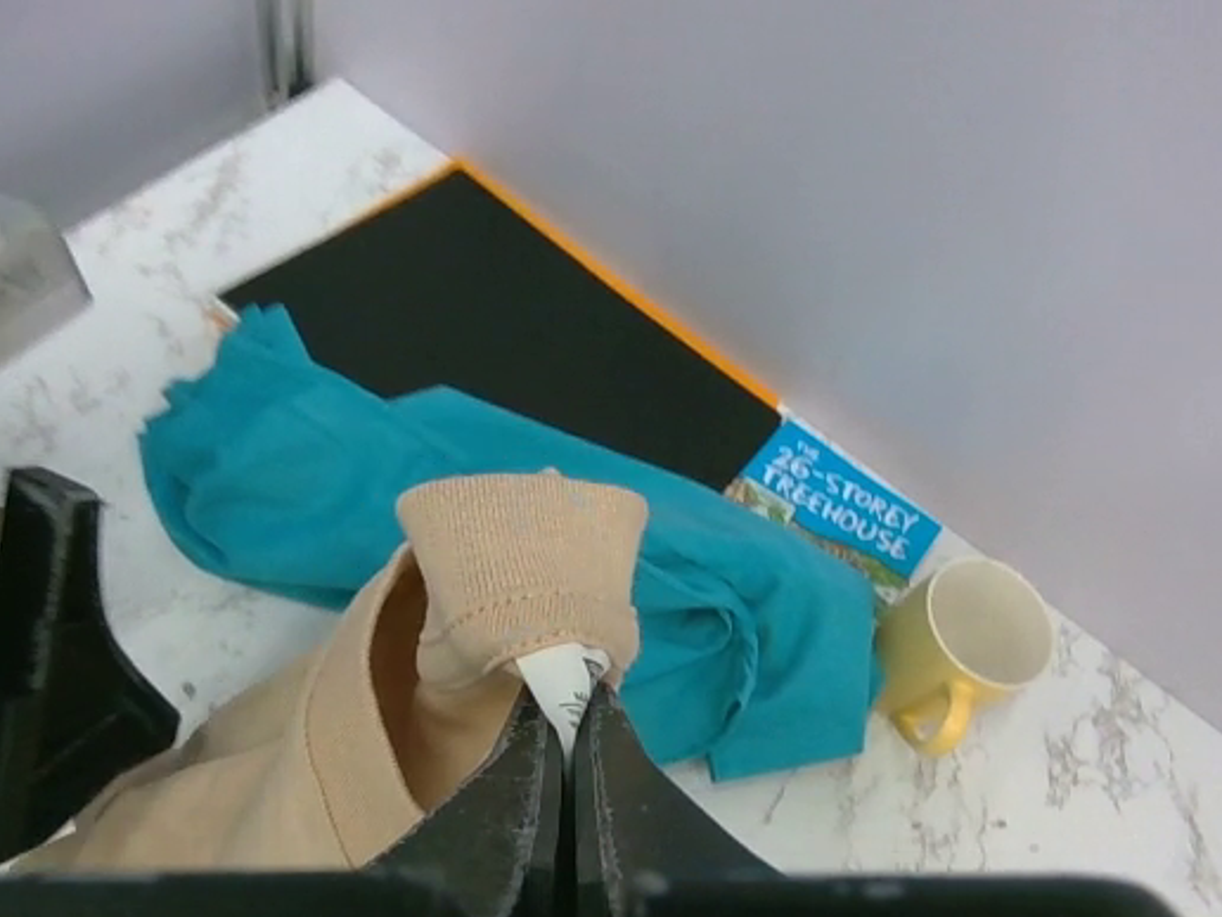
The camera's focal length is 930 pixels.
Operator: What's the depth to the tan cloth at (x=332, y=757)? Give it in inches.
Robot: 6.6
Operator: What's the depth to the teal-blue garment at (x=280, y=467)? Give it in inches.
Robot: 19.9
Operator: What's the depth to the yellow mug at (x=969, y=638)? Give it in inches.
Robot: 21.7
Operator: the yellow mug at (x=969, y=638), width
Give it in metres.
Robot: 0.073
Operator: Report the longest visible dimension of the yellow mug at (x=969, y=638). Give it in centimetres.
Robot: 11.2
